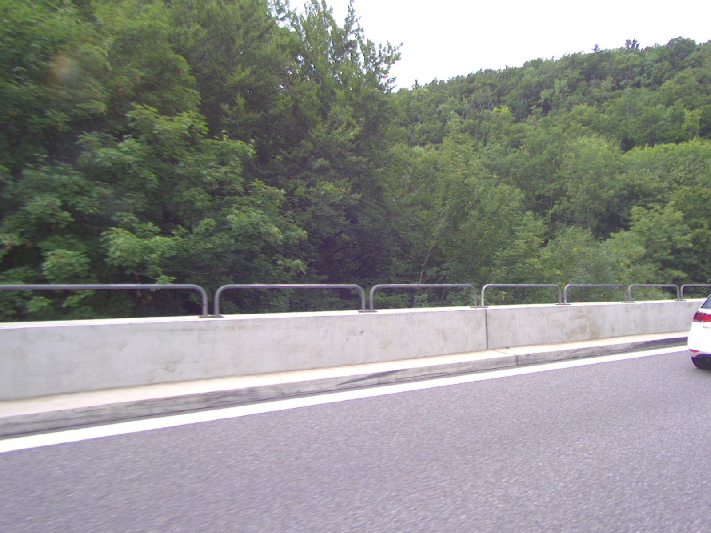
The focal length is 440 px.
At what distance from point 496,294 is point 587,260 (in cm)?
555

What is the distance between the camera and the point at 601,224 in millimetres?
55174

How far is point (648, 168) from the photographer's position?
5493 cm

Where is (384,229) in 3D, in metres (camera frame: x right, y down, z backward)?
(1.18, -1.46, -17.92)

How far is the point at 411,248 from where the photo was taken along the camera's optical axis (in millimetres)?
17629

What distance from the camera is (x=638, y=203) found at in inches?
2050

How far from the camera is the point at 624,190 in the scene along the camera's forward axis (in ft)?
175

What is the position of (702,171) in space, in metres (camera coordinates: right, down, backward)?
(40.59, -10.70, -51.31)

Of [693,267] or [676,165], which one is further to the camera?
[676,165]

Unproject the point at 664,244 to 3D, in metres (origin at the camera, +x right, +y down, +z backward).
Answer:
(29.59, -2.03, -42.04)

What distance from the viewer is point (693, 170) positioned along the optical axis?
54.5 meters

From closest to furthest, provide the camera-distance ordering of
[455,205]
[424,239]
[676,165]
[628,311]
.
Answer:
[628,311]
[455,205]
[424,239]
[676,165]

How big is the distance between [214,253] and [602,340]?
311 inches

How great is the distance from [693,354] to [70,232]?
966cm

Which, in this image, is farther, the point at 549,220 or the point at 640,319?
the point at 549,220

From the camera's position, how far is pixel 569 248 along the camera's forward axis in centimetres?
1528

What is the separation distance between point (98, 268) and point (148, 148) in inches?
90.8

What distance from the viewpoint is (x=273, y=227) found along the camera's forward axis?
8.88 m

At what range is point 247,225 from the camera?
8.57 m

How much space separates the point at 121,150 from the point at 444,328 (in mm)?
6624

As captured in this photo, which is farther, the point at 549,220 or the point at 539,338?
the point at 549,220

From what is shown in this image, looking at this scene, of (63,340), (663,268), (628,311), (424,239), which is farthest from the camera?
(663,268)

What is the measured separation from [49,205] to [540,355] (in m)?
8.30
